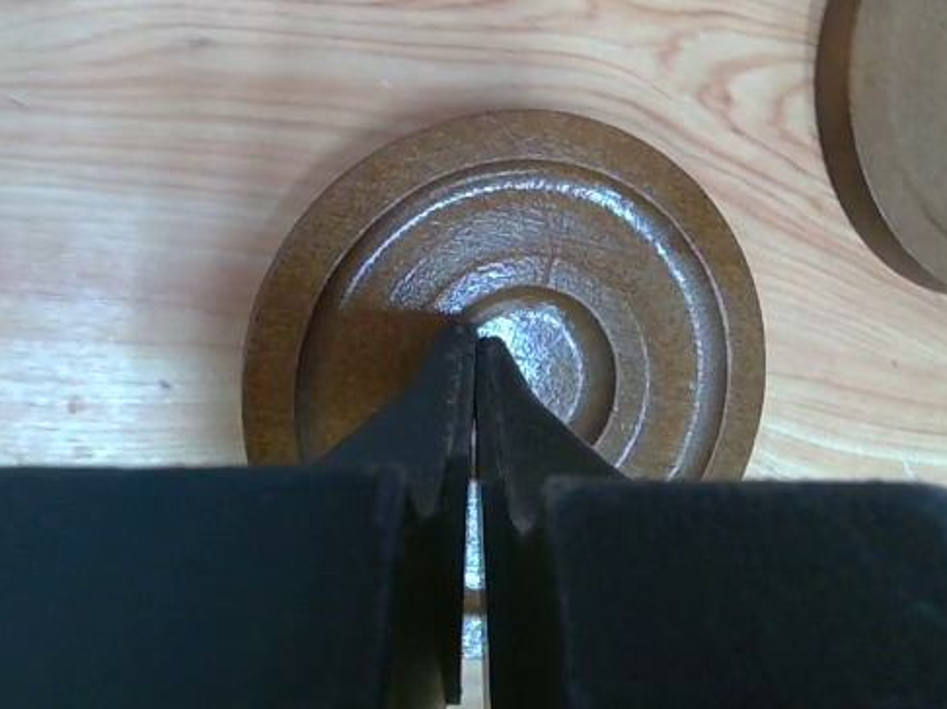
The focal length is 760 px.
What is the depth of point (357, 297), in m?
0.138
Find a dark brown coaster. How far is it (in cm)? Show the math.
Pixel: (546, 226)
Edge pixels: (263, 282), (757, 300)
Span in pixels = sqrt((757 - 263)^2 + (300 - 282)^2) = 494 px
Actual span ≈ 10.0 cm
Depth = focal length * actual span / span in pixels = 760 * 10.0 / 494 = 15.4 cm
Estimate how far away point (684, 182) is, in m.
0.154
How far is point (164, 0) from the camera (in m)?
0.135
